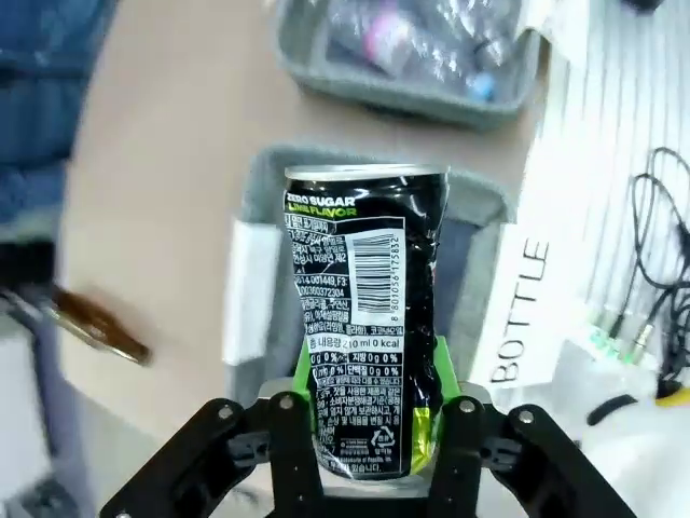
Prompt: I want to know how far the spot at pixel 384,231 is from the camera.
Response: About 105mm.

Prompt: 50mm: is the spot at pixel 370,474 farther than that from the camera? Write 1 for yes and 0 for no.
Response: 1

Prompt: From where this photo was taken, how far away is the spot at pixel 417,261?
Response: About 108mm.

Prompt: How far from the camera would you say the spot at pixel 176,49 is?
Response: About 418mm.

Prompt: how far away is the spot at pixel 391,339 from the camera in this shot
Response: About 115mm.

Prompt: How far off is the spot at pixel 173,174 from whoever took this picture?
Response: About 438mm.

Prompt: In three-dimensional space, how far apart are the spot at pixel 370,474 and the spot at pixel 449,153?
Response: About 323mm.

